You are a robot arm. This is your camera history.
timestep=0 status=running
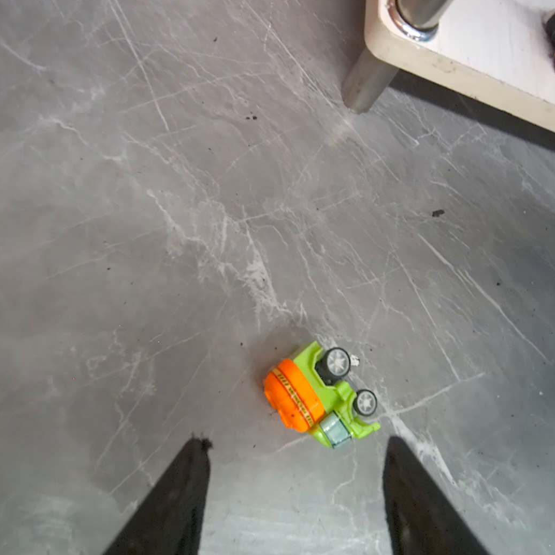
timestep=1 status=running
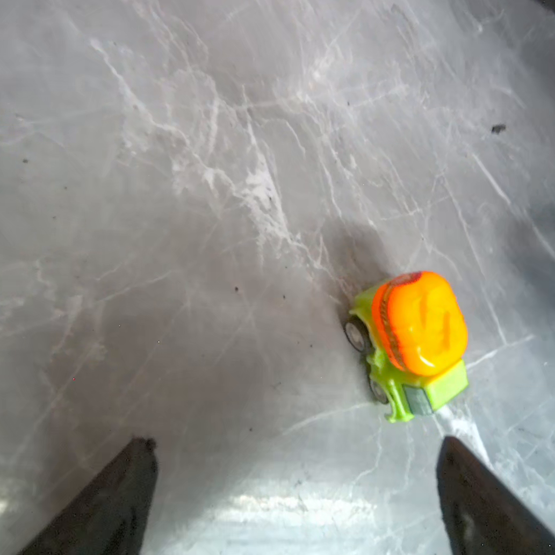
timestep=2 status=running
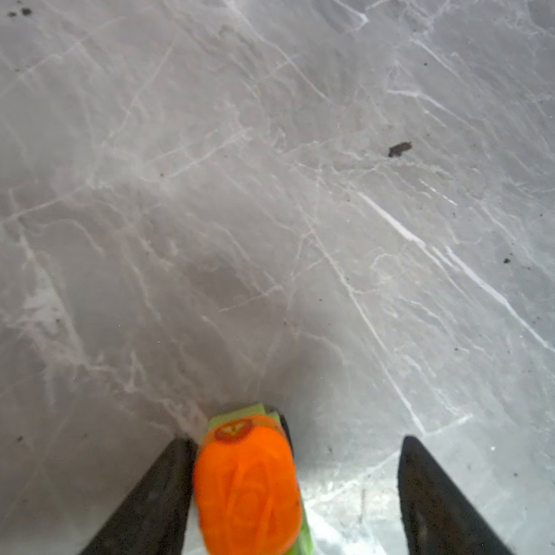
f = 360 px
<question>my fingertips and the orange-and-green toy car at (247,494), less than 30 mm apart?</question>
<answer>Yes</answer>
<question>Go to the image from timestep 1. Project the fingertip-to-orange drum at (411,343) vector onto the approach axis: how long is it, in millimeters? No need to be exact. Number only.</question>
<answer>26</answer>
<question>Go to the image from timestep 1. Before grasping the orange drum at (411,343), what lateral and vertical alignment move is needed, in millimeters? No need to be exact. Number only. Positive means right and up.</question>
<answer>[37, 14]</answer>
